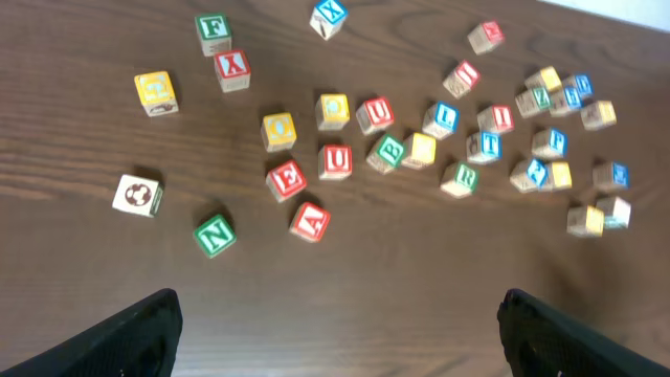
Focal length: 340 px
Going by the picture, should the block located at (152, 84) be shifted right or left to make it less off-centre? right
If you slide a sheet of paper up over the printed photo from its bottom edge, which of the red-faced cube located at (336, 167) or the block located at (152, 84) gets hidden first? the red-faced cube
If a robot mixed up left and right and fetched what it thought was the right one of the red-faced cube located at (336, 167) and the block located at (152, 84) in this image, which would it bring, the red-faced cube located at (336, 167) or the block located at (152, 84)? the block
